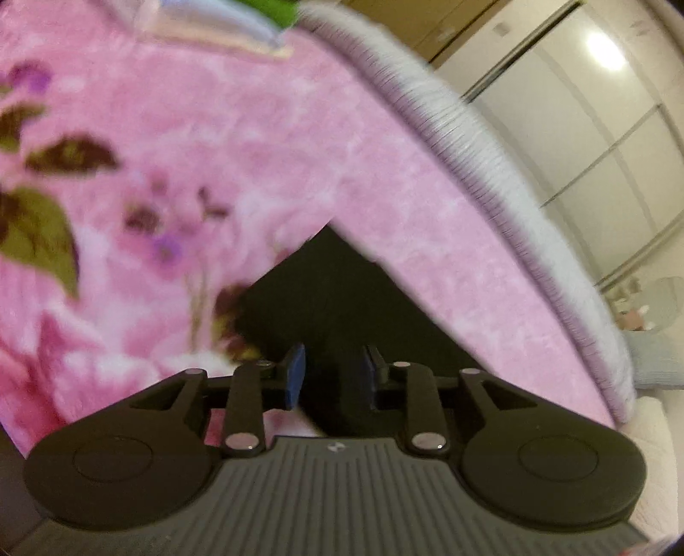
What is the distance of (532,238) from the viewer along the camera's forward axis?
834 millimetres

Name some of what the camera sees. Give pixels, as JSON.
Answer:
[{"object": "black garment", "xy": [334, 299]}]

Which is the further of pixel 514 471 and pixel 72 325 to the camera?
pixel 72 325

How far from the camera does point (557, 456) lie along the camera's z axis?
0.149 ft

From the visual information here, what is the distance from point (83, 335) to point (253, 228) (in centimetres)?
14.4

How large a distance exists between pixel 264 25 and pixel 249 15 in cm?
4.5

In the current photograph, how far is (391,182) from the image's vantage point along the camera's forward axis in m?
0.493

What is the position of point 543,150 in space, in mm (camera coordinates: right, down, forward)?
(1484, -860, 1778)

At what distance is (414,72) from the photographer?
80.9cm

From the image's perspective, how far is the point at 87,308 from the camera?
0.384 ft

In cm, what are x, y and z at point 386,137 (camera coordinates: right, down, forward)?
(10.8, -28.1, 61.9)

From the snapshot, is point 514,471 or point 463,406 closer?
point 514,471

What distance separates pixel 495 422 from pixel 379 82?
3.057 feet

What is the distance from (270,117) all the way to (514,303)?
616 mm

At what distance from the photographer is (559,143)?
169.0cm

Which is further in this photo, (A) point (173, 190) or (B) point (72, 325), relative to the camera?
(A) point (173, 190)

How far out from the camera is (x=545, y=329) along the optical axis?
719 millimetres

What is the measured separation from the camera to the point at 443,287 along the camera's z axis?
43.3 centimetres
